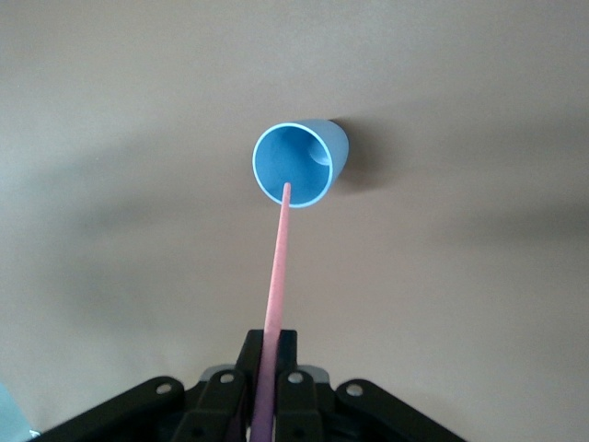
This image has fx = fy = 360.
Tell me the distance from the camera to the spot at (366,164).
Roughly 0.404m

Compute the depth of the spot at (377,227) in camera coordinates.
Roughly 0.429m

For this image, determine the depth of the spot at (496,291).
Roughly 0.403m

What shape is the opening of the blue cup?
Round, like a circle

Which is farther away in this picture, the chopstick seen at (277,259) or the spot at (423,46)?
The spot at (423,46)

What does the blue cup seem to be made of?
It seems to be made of plastic.

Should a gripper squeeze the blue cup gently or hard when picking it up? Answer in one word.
Gently

